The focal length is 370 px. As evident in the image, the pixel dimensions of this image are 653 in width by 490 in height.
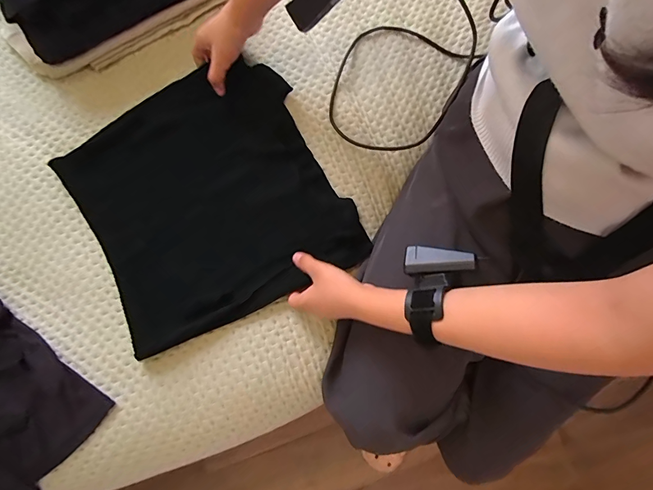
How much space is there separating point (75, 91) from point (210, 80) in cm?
21.0

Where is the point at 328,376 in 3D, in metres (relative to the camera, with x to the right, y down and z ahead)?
(0.004, 0.153, 0.439)

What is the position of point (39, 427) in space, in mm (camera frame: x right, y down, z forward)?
(-323, 207, 451)

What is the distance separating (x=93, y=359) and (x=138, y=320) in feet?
0.252

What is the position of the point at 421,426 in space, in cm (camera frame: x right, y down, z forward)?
(10.6, 20.0, 40.7)

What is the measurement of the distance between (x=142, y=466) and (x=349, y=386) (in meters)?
0.267

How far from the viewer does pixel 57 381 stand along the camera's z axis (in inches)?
18.29

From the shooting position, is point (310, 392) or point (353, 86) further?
point (353, 86)

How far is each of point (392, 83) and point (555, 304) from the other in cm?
39.1

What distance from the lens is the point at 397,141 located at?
0.524 metres

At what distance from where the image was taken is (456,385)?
419 millimetres

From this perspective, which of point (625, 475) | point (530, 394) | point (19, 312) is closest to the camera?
point (530, 394)

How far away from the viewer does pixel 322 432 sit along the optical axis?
90.1 centimetres

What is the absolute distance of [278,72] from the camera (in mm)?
542

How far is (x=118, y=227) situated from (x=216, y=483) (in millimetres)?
699

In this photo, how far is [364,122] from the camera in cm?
52.5

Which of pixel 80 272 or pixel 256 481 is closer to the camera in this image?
pixel 80 272

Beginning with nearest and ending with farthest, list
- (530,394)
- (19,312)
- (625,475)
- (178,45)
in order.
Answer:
(530,394)
(19,312)
(178,45)
(625,475)

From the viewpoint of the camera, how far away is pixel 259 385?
0.461 m

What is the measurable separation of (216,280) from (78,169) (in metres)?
0.231

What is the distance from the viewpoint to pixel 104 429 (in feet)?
1.493

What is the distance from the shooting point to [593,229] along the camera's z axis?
0.331 metres

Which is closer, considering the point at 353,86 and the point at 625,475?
the point at 353,86
